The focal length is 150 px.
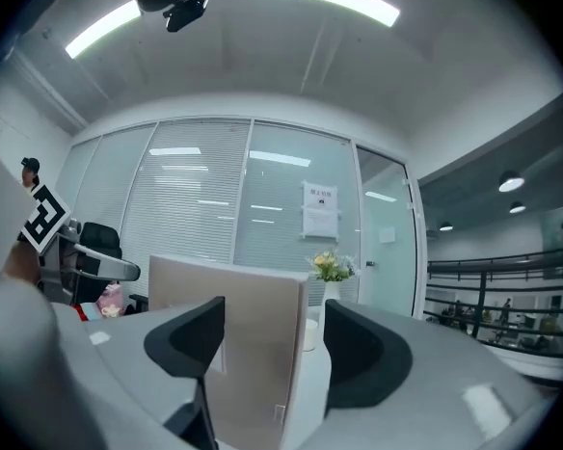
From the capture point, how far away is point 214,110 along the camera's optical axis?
4.051 feet

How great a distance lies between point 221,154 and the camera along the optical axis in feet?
3.796

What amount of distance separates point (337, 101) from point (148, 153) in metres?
2.251

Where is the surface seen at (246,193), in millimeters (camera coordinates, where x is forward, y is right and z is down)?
(1128, -279, -254)

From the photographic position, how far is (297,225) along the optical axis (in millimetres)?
1138

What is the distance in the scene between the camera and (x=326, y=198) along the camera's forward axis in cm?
120.7

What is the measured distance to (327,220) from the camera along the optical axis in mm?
1170

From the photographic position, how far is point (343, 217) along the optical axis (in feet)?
3.963

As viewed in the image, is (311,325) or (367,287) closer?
(311,325)

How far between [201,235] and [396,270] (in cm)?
188.7

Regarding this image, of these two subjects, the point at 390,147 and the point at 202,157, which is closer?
the point at 202,157

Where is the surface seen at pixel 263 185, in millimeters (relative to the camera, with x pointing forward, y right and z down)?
(1160, -144, -322)

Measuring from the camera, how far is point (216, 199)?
1.080m

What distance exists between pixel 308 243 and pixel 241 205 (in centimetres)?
60.2

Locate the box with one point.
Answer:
[240,354]

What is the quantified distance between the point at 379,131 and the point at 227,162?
6.174 feet

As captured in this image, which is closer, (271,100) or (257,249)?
(257,249)

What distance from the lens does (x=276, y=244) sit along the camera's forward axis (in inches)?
42.83
